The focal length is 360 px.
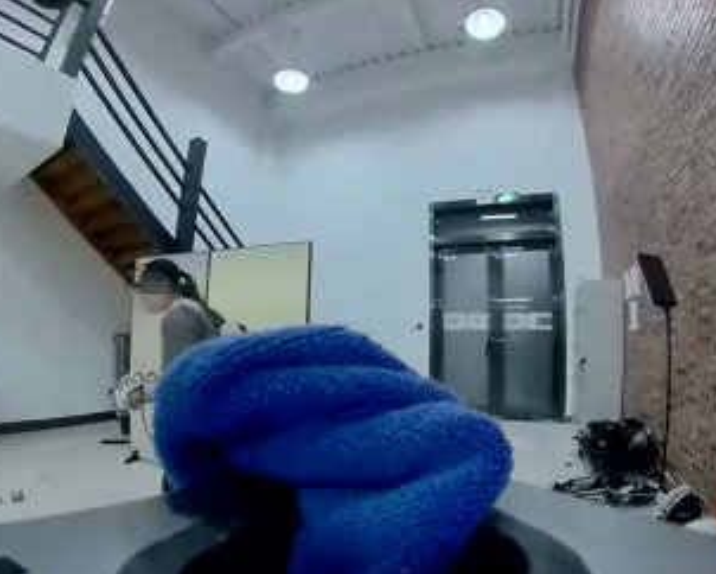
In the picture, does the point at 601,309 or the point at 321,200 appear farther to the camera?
the point at 321,200

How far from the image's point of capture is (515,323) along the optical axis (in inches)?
193.58

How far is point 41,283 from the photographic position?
10.344 ft

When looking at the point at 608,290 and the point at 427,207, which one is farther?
the point at 427,207

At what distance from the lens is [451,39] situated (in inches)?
209.06

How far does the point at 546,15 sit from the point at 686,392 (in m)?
5.690

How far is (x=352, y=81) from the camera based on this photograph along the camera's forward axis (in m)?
6.183

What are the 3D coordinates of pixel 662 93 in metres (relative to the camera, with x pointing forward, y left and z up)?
(2.057, -2.349, 1.503)

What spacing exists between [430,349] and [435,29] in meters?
5.215

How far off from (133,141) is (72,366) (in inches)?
103.07

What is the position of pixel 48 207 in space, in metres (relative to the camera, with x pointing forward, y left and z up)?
(3.215, 3.441, 0.887)

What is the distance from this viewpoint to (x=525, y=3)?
4332mm

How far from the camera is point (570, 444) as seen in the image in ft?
11.198

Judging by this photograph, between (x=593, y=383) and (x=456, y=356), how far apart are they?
2035 millimetres

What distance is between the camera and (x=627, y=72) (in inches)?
104.57

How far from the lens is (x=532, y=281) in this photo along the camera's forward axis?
4879 mm

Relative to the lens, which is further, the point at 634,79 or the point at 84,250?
the point at 84,250

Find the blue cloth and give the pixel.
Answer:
(314, 463)
